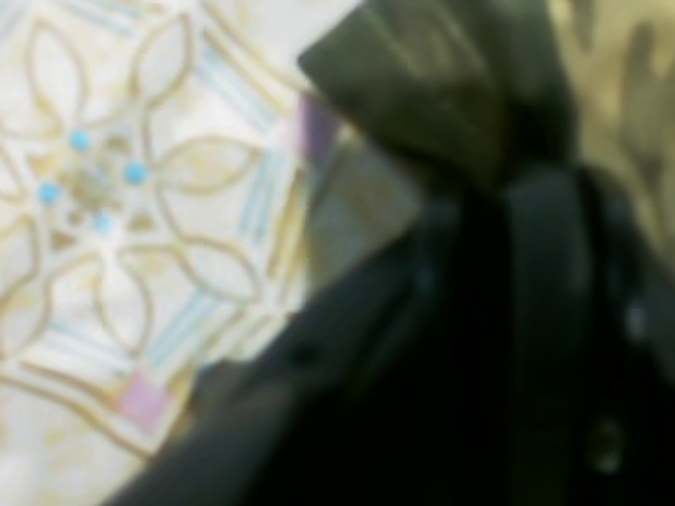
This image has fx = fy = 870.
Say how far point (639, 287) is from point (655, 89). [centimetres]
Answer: Straight line: 4cm.
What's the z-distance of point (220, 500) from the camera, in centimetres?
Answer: It's about 7cm away.
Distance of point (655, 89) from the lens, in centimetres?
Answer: Roughly 11cm from the viewpoint.
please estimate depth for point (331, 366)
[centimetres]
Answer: It's roughly 9cm from the lens.
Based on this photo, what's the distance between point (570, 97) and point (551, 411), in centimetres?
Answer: Around 5cm.
